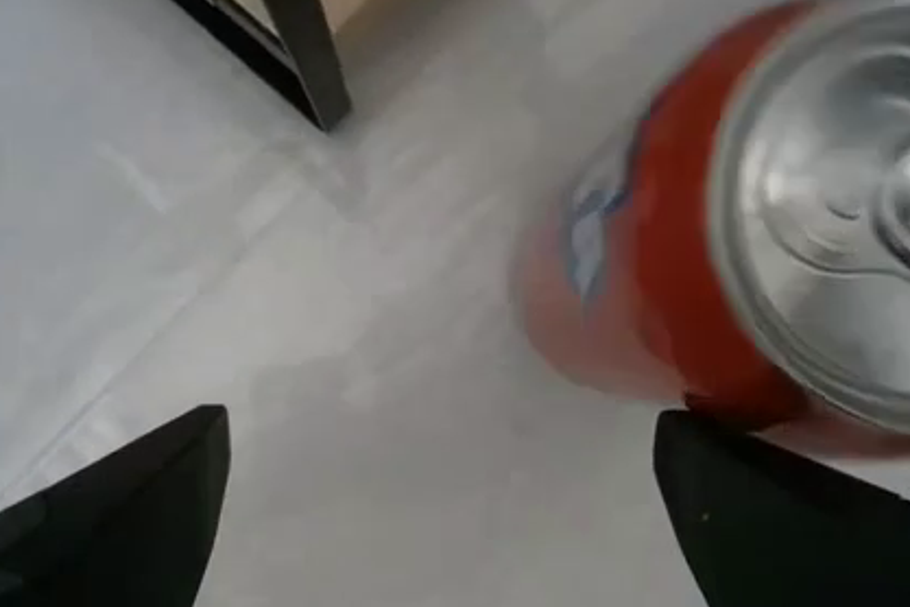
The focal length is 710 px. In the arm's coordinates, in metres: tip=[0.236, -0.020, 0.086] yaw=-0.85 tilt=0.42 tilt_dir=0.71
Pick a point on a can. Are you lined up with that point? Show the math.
Can: pixel (795, 269)
Where the gripper would land: (413, 398)
Gap right in the image ≈ 0.039 m
Gap up in the image ≈ 0.022 m
Image right, in the arm's axes = (cos(yaw), sin(yaw)) = (cos(-0.85), sin(-0.85)) = (0.660, -0.751)
Image up, in the arm's axes = (-sin(yaw), cos(yaw)) = (0.751, 0.660)
Move = gap right · image right + gap up · image up = 0.039 · (0.660, -0.751) + 0.022 · (0.751, 0.660) = (0.042, -0.015) m
Target = tip + move = (0.236, -0.020) + (0.042, -0.015) = (0.278, -0.035) m
Length of the move = √(0.042² + (-0.015)²) = 0.045 m
Lined up (within 0.02 m)? 0.045 ≥ 0.02, so no
